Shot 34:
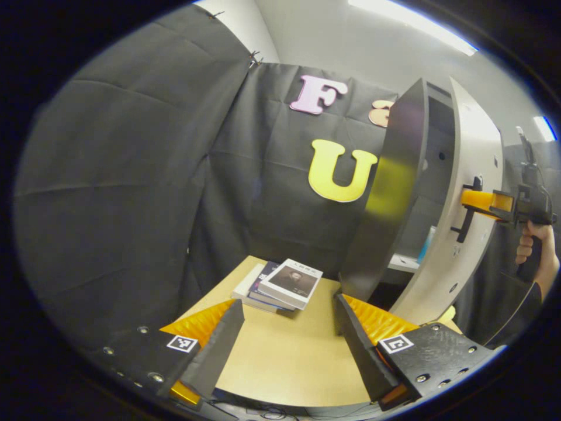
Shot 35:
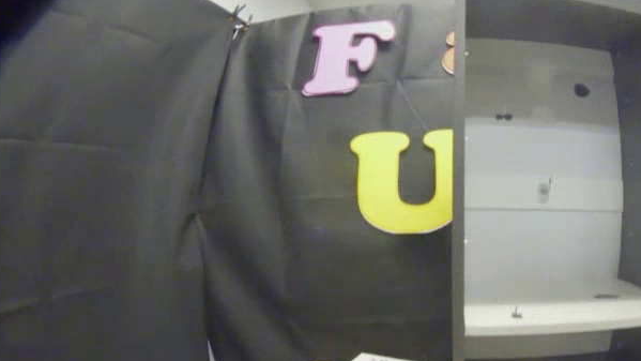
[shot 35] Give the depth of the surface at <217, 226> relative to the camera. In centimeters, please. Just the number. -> 130.5
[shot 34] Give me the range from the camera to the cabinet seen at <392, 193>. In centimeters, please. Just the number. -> 58.3
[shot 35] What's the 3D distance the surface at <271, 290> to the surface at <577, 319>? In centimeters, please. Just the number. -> 101.9
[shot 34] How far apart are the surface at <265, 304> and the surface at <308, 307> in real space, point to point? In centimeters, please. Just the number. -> 22.8
